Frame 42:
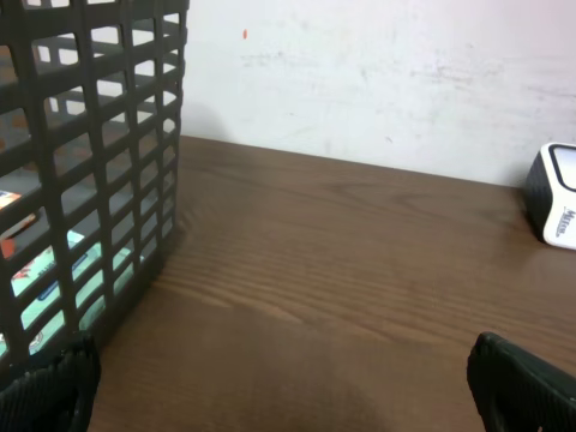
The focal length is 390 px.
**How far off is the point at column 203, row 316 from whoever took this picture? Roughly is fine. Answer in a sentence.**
As far as I can tell, the point at column 203, row 316 is 321 millimetres from the camera.

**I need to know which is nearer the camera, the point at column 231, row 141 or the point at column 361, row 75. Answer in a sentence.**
Between the point at column 231, row 141 and the point at column 361, row 75, the one more in the foreground is the point at column 361, row 75.

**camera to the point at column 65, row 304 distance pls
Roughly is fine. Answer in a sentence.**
The distance between the lens and the point at column 65, row 304 is 216 millimetres.

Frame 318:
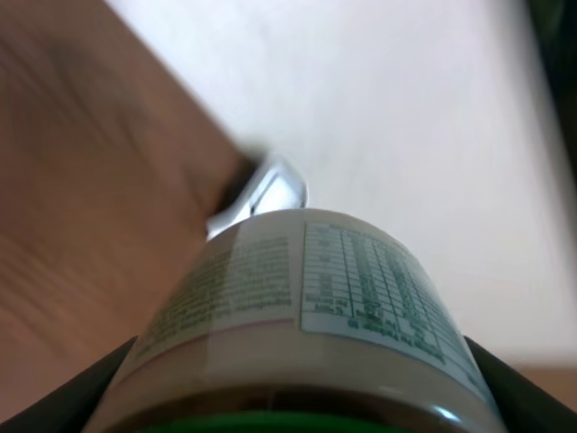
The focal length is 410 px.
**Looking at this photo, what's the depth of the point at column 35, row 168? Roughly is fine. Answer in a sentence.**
The distance from the camera to the point at column 35, row 168 is 378 millimetres.

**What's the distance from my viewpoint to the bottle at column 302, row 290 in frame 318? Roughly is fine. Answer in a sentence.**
The bottle at column 302, row 290 in frame 318 is at a depth of 71 millimetres.

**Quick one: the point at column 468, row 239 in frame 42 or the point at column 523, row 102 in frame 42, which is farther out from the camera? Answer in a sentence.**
Comparing how far the point at column 523, row 102 in frame 42 and the point at column 468, row 239 in frame 42 are from the camera, the farther is the point at column 523, row 102 in frame 42.

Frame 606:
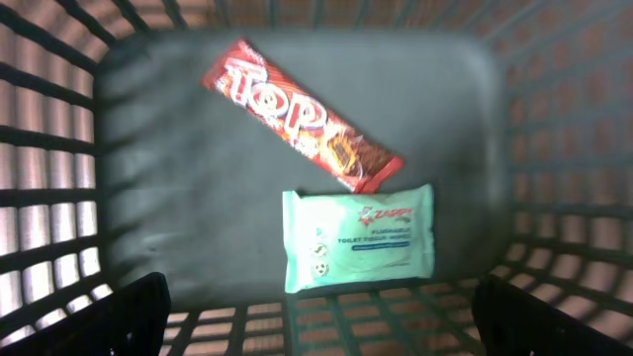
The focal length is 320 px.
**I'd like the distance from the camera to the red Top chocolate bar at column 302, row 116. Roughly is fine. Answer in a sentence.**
In this image, the depth of the red Top chocolate bar at column 302, row 116 is roughly 266 millimetres.

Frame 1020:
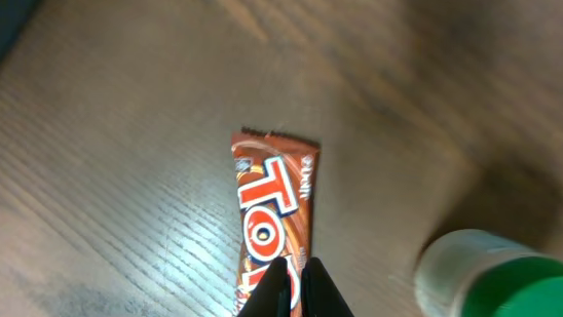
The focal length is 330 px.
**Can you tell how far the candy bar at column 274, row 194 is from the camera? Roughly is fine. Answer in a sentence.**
From where the picture was taken, the candy bar at column 274, row 194 is about 193 millimetres away.

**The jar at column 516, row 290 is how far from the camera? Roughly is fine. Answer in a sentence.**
The camera is separated from the jar at column 516, row 290 by 128 millimetres.

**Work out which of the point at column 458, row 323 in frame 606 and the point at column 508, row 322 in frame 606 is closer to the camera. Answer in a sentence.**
Between the point at column 508, row 322 in frame 606 and the point at column 458, row 323 in frame 606, the nearer to the camera turns out to be the point at column 508, row 322 in frame 606.

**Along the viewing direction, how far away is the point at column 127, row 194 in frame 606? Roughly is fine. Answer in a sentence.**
The camera sees the point at column 127, row 194 in frame 606 at a depth of 261 millimetres.

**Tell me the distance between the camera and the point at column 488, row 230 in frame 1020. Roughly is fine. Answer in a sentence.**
From where the picture was taken, the point at column 488, row 230 in frame 1020 is about 204 millimetres away.

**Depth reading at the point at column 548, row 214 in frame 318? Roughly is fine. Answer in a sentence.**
The distance between the lens and the point at column 548, row 214 in frame 318 is 566 millimetres.

